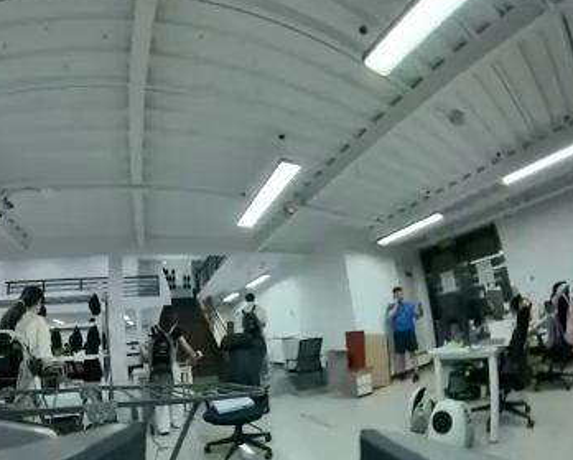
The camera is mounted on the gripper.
### Which is the more faraway one, the surface at (x=119, y=149) or the surface at (x=30, y=251)?
The surface at (x=30, y=251) is deeper.

### From the camera, how far is the surface at (x=351, y=246)?
Maybe 4.64 m.

### Nearer to camera: the surface at (x=200, y=88), or the surface at (x=204, y=177)?
The surface at (x=200, y=88), it seems.

### If I drew a straight line from the surface at (x=321, y=112) to the surface at (x=30, y=251), how long would it be?
I get 4.45 m.

### camera to the surface at (x=321, y=112) distance pls
It's about 2.31 m away.

### What's the depth to the surface at (x=246, y=152)?
The surface at (x=246, y=152) sits about 2.62 m away.

